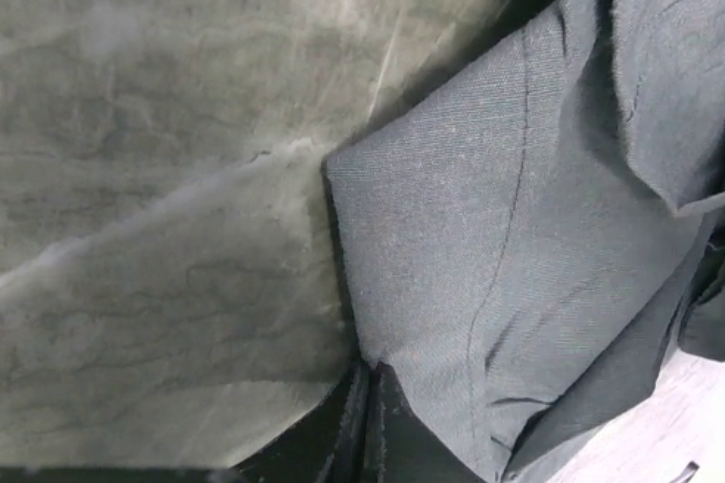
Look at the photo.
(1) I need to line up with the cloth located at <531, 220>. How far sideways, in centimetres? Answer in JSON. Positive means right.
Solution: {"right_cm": 4.0}
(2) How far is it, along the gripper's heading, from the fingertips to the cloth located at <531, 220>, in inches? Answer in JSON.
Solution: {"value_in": 1.2}
